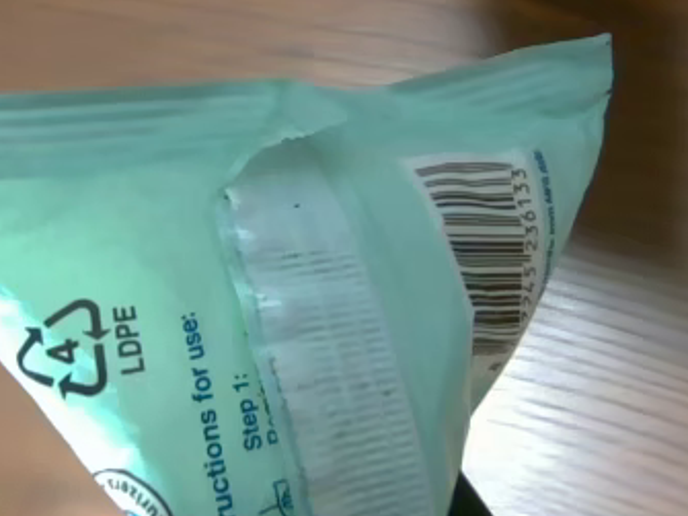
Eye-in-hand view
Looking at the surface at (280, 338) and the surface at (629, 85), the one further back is the surface at (629, 85).
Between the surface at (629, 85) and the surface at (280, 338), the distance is 0.100 m.
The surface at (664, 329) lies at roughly 0.150 m from the camera.
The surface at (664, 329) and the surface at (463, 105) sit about 0.088 m from each other.
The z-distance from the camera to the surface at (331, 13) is 0.149 m.
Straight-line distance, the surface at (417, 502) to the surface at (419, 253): 0.026 m.
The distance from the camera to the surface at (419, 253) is 0.075 m.
